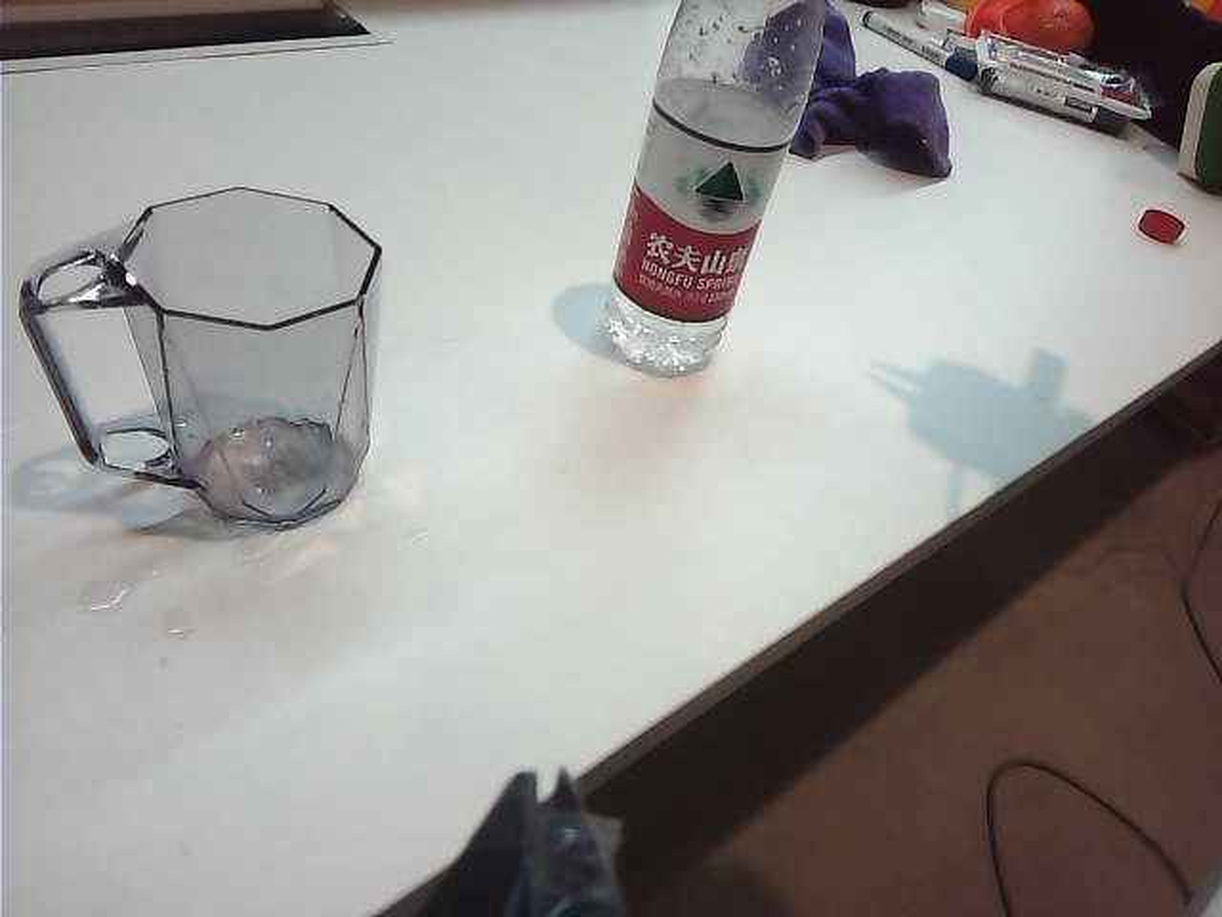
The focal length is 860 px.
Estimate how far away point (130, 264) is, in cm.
27.6
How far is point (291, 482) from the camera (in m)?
0.324
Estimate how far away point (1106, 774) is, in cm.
117.9
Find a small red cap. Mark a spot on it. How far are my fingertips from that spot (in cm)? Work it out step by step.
Where the fingertips would meet: pixel (542, 808), depth: about 9.5 cm
Small red cap: pixel (1159, 228), depth: about 69.6 cm
Ahead = object depth - fingertip depth = 69.6 - 9.5 = 60.1 cm
Right of the fingertips: about 43.5 cm
Down from the fingertips: about -22.4 cm
Distance = sqrt(ahead^2 + right^2 + down^2) = sqrt(60.1^2 + 43.5^2 + (-22.4)^2) = 77.5 cm
